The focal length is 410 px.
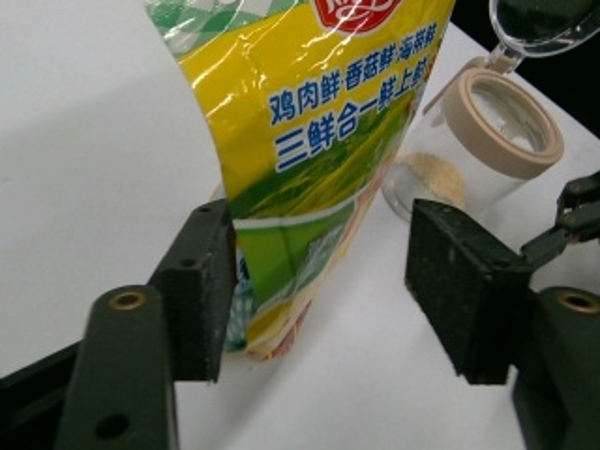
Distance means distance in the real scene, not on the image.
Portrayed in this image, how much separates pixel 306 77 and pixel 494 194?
8.66 inches

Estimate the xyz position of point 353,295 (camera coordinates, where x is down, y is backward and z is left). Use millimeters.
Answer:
(44, -255, -33)

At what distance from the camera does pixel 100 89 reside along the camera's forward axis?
259 millimetres

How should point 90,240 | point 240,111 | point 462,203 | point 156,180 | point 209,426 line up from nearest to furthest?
1. point 240,111
2. point 209,426
3. point 90,240
4. point 156,180
5. point 462,203

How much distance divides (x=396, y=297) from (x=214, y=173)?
14.2cm

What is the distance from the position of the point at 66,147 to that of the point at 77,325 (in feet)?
0.348

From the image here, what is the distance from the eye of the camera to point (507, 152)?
235 millimetres

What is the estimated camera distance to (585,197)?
0.254m

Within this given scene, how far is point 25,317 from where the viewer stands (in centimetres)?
17.8

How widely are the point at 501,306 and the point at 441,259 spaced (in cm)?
1.7

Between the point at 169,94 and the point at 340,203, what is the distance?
0.215m

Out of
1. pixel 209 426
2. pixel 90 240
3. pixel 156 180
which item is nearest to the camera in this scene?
pixel 209 426

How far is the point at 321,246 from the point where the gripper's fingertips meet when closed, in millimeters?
4

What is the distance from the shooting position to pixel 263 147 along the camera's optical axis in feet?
0.266

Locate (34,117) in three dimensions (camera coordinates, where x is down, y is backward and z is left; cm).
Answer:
(-6.3, -23.0, 15.5)

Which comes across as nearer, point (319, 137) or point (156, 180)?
point (319, 137)

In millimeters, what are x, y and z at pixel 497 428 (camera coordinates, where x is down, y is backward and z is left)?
(122, -248, -119)

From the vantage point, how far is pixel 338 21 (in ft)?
0.271

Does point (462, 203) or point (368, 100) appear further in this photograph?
point (462, 203)

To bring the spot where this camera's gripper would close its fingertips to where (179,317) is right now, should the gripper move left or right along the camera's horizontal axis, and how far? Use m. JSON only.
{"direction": "left", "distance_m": 0.028}

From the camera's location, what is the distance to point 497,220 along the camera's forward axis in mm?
348

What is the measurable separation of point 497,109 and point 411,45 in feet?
0.709

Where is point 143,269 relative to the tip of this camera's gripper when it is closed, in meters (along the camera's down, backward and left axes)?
(0.021, -0.099, 0.088)

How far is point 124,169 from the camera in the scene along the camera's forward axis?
236mm

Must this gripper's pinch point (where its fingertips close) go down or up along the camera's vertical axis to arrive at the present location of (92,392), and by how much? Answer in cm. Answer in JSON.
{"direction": "down", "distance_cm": 1.9}

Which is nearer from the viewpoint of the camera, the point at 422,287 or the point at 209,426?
the point at 422,287

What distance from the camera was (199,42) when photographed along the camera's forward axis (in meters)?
0.073
